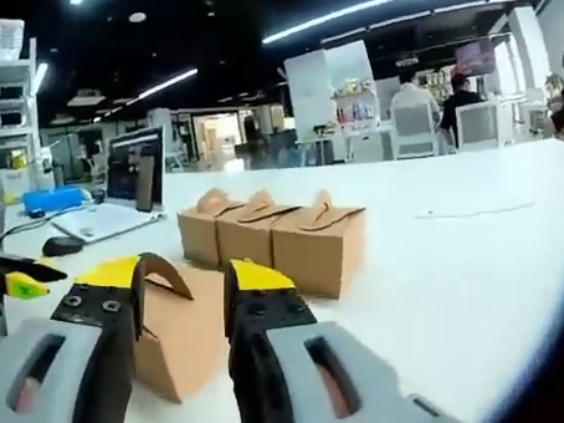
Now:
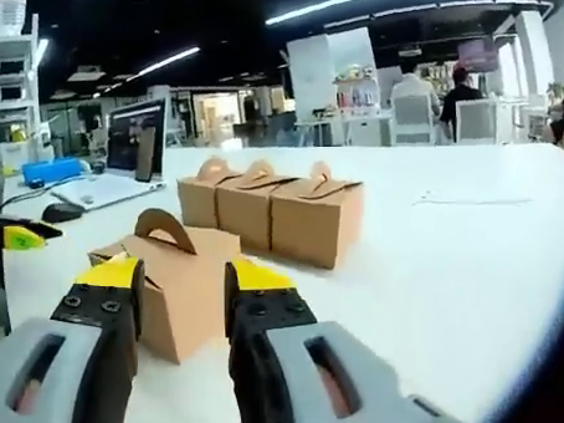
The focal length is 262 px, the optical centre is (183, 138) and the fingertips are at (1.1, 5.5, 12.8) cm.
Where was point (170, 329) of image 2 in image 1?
[169, 372]
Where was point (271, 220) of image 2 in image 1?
[273, 253]
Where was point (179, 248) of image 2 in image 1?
[175, 292]
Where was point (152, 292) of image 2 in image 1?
[149, 340]
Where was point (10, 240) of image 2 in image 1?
[13, 288]
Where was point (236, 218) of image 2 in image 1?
[237, 251]
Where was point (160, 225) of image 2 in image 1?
[156, 270]
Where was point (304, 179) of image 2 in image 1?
[306, 208]
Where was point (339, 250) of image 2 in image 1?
[344, 279]
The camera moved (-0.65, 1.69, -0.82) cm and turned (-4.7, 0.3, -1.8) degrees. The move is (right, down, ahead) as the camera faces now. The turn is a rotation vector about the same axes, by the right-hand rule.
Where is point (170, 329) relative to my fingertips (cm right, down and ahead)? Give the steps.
Same point in image 1: (169, 372)
Lens distortion: too large to triangulate
Depth by eye: about 14.7 cm
Right of the camera: about -0.9 cm
Down from the camera: about 13.2 cm
Offset = (right, down, depth) - fingertips = (-0.9, 13.2, 14.7) - (1.1, 5.5, 12.8) = (-2.0, 7.7, 1.9) cm
Between the fingers? no
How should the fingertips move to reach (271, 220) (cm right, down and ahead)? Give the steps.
Same point in image 1: (273, 253)
Lens distortion: too large to triangulate
Depth by eye: about 31.5 cm
Right of the camera: about 11.4 cm
Down from the camera: about 10.6 cm
Offset = (right, down, depth) - fingertips = (11.4, 10.6, 31.5) - (1.1, 5.5, 12.8) = (10.3, 5.1, 18.7) cm
Between the fingers? no
